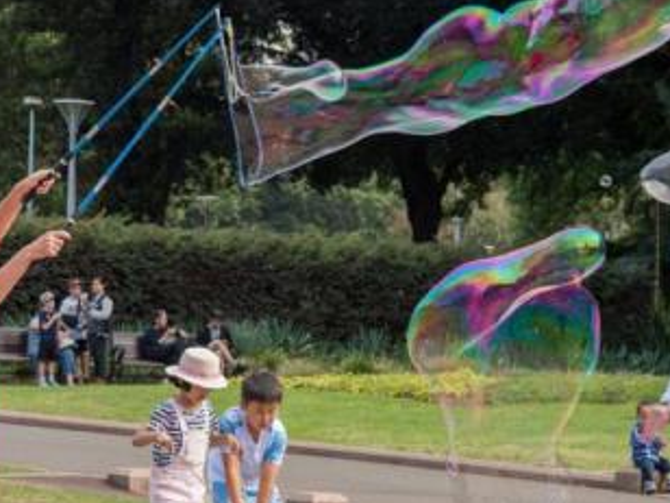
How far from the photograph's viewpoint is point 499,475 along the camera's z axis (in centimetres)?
1185

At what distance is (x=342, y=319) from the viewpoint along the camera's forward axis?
37.5m

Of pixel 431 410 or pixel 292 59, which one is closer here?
pixel 431 410

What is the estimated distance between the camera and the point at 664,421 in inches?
276

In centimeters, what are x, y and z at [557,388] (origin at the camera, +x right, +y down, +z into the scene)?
(104, 64, 998)

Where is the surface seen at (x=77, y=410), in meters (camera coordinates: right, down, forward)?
(-2.95, 1.81, 24.52)

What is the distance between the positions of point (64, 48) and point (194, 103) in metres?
3.10

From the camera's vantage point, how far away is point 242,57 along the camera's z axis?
47.7 m

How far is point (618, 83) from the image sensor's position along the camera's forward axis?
4571 centimetres

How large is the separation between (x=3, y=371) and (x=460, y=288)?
24467 millimetres

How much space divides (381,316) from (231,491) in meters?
28.0

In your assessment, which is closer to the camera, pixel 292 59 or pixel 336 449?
pixel 336 449

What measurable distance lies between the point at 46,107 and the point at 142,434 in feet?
148

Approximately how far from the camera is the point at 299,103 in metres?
12.0

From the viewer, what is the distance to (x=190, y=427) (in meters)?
9.63

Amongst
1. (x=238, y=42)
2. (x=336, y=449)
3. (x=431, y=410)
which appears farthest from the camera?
(x=238, y=42)

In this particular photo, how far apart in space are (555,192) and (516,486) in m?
41.4

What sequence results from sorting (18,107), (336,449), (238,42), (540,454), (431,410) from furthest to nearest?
(18,107)
(238,42)
(431,410)
(336,449)
(540,454)

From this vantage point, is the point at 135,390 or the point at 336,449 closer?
the point at 336,449

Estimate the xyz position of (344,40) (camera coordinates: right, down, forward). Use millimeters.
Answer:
(214, -4619, 47223)

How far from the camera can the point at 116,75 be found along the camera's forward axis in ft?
154

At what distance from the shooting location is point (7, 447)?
1991cm

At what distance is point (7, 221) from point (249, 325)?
26.3 meters
